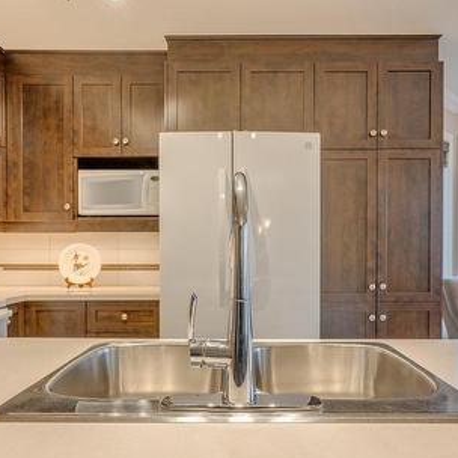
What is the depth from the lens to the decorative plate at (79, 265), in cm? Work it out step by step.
Edges: (79, 242), (79, 287)
True size parallel to the image plane ≈ 29.8 cm
Apparent size = 287 - 242 = 45 px
Focal length ≈ 490 px
Depth = focal length * true size / apparent size = 490 * 29.8 / 45 = 324.5 cm
